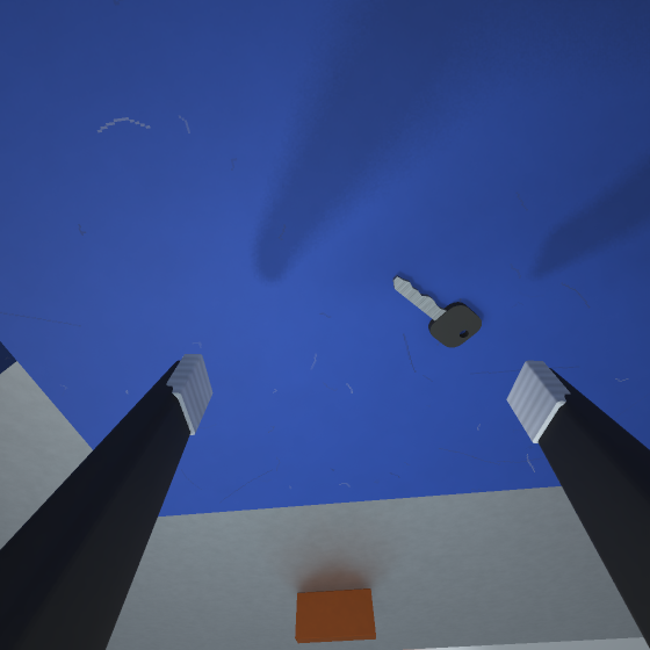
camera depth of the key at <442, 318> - 0.13 meters.
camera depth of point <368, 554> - 1.92 meters.
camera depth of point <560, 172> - 0.10 meters.
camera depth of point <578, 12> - 0.08 meters.
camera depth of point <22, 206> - 0.11 meters.
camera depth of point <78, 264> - 0.12 meters.
